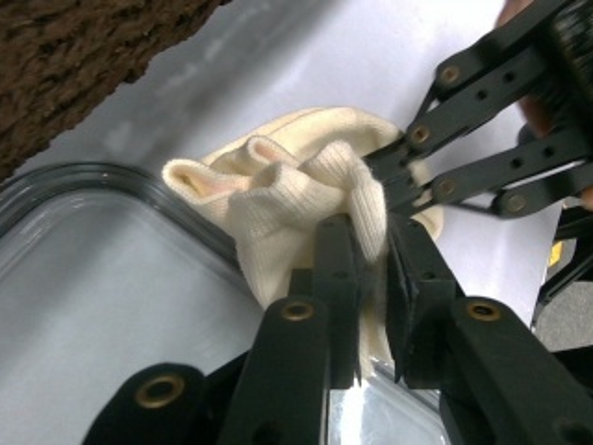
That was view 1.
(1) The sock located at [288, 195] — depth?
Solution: The image puts the sock located at [288, 195] at a depth of 3.7 inches.
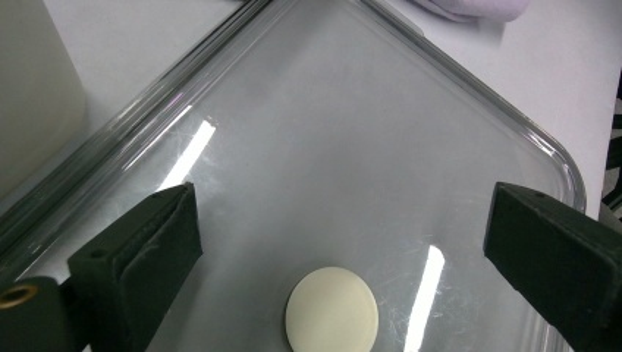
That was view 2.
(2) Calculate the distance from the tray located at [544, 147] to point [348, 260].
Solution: The Euclidean distance from the tray located at [544, 147] to point [348, 260] measures 5.7 inches.
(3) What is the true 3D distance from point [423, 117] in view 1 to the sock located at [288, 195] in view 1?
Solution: A string stretched from point [423, 117] in view 1 to the sock located at [288, 195] in view 1 would measure 2.6 inches.
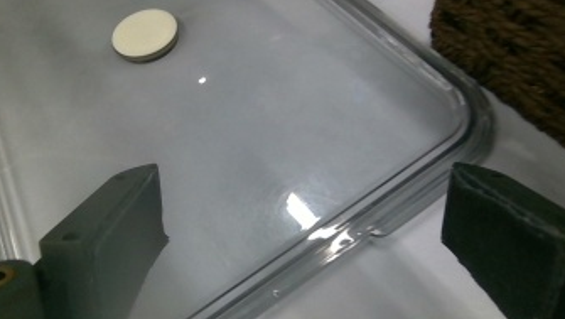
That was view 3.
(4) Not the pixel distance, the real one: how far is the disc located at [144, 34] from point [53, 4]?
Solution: The distance separating the disc located at [144, 34] and point [53, 4] is roughly 3.2 inches.
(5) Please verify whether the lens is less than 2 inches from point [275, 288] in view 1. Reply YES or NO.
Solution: NO
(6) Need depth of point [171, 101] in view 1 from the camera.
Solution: The distance from the camera to point [171, 101] in view 1 is 5.9 inches.
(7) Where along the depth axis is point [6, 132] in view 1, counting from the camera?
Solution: Point [6, 132] in view 1 appears at a camera distance of 4.2 inches.
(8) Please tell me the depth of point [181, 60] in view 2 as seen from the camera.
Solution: The distance between the lens and point [181, 60] in view 2 is 5.1 inches.
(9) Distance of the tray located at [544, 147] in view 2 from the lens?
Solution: The distance between the camera and the tray located at [544, 147] in view 2 comes out to 7.3 inches.
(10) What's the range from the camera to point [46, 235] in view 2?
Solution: Point [46, 235] in view 2 sits 3.8 inches from the camera.
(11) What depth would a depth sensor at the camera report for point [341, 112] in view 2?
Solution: Seen from the camera, point [341, 112] in view 2 lies at a depth of 5.8 inches.
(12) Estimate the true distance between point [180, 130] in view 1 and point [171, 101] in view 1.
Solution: A string stretched from point [180, 130] in view 1 to point [171, 101] in view 1 would measure 0.5 inches.
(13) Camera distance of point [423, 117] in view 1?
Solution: The scene depth at point [423, 117] in view 1 is 5.2 inches.
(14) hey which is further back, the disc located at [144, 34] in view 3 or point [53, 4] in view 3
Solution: Depth comparison of the disc located at [144, 34] in view 3 and point [53, 4] in view 3: the farther is point [53, 4] in view 3.
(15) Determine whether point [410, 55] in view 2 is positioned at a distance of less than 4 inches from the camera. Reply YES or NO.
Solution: NO
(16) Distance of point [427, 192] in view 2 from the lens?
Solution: Point [427, 192] in view 2 sits 5.9 inches from the camera.
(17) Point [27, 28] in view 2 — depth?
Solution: The estimated depth of point [27, 28] in view 2 from the camera is 2.8 inches.
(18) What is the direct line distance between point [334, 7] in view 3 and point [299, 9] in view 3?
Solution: Taking depth into account, point [334, 7] in view 3 and point [299, 9] in view 3 are 0.7 inches apart.
